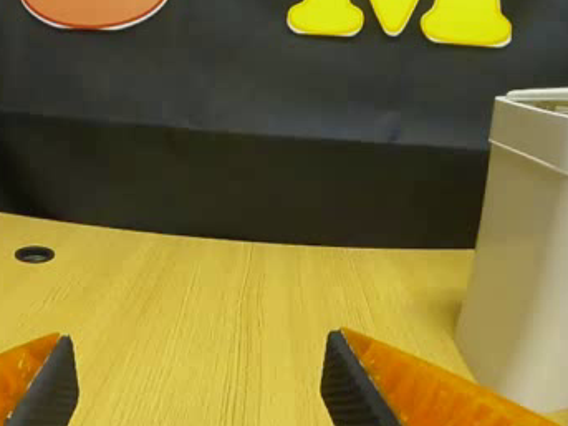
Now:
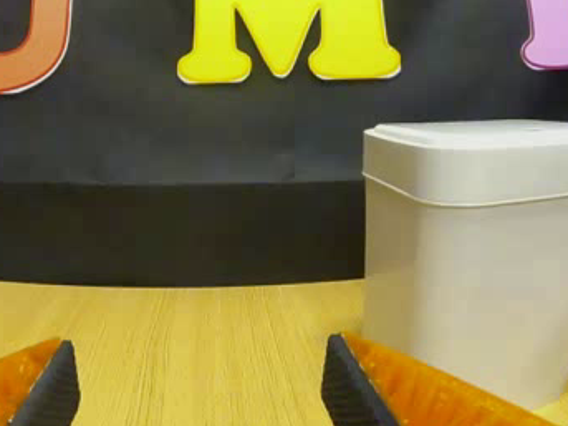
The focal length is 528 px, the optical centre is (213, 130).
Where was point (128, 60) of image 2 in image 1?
[236, 5]
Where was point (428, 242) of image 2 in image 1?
[563, 215]
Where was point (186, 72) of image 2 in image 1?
[296, 21]
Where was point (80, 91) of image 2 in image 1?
[184, 33]
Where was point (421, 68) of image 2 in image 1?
[530, 41]
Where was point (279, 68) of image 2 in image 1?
[391, 26]
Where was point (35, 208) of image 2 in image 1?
[128, 151]
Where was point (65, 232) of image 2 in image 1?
[156, 179]
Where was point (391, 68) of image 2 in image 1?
[502, 38]
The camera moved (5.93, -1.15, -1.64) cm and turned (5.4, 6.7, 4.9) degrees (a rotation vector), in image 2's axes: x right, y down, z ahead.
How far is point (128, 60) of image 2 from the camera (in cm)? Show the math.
In image 1: (236, 5)
Lens distortion: too large to triangulate
Depth ~ 75.3 cm
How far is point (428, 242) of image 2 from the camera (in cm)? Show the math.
In image 1: (563, 215)
Lens distortion: too large to triangulate
Depth ~ 32.3 cm
